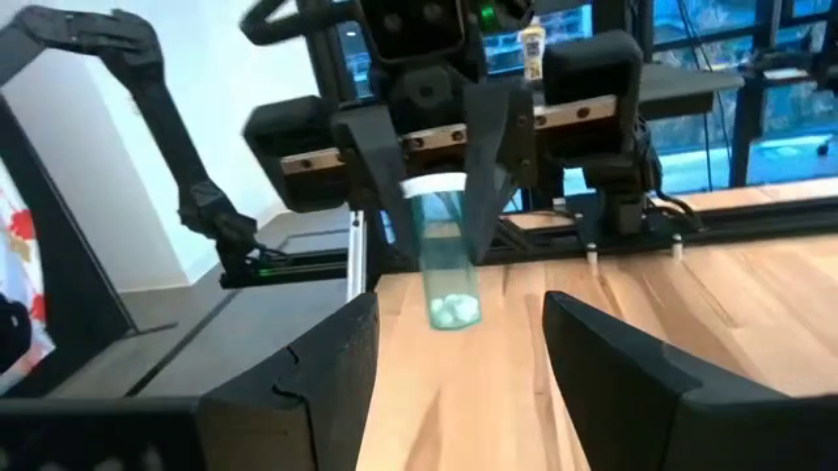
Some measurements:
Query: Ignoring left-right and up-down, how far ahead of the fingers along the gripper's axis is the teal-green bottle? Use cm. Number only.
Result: 4.1
